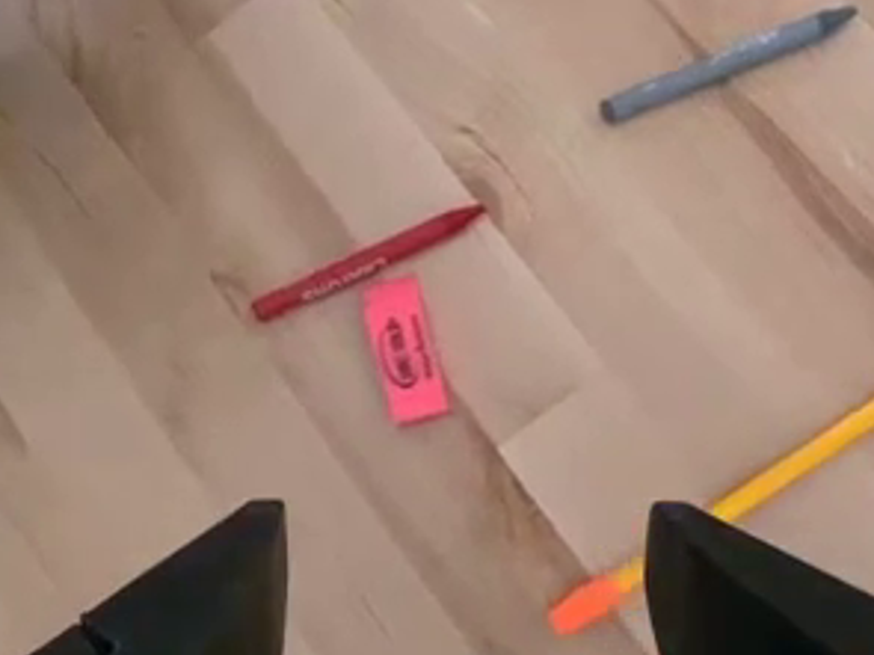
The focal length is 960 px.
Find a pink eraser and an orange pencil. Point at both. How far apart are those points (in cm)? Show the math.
Pink eraser: pixel (407, 345), depth ~ 32.9 cm
Orange pencil: pixel (786, 469), depth ~ 30.0 cm
Gap across the image ~ 12.5 cm
Depth gap = 32.9 - 30.0 = 2.9 cm
Total distance = sqrt(gap across the image**2 + depth gap**2) = sqrt(12.5**2 + 2.9**2) = 12.8 cm
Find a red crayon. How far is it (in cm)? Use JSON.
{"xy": [368, 265], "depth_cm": 33.6}
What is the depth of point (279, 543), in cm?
9.9
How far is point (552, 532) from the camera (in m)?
0.318
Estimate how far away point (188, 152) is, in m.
0.357
